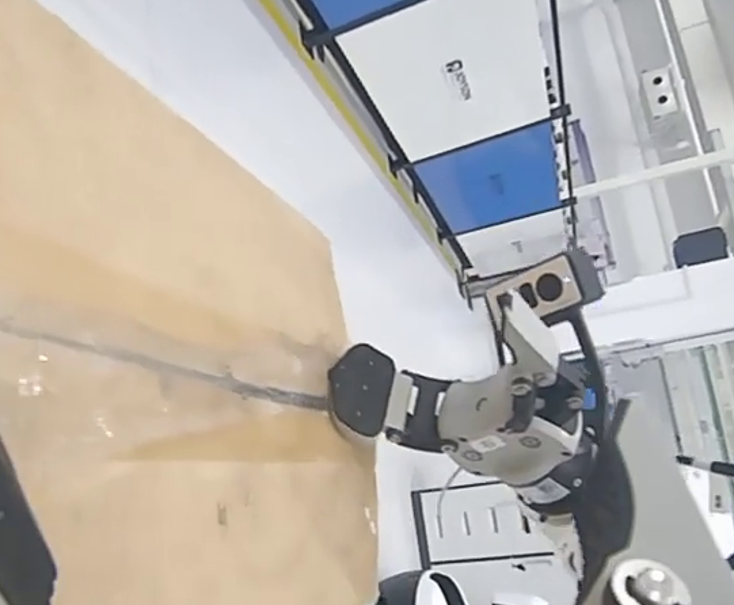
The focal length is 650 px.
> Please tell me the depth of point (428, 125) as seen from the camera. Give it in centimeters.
401.7 cm
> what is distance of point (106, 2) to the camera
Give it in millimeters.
1697 mm
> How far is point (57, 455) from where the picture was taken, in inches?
6.6 in
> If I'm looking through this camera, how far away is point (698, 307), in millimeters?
6238 mm
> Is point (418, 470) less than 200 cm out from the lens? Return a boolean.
false
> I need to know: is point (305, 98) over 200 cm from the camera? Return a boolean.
true
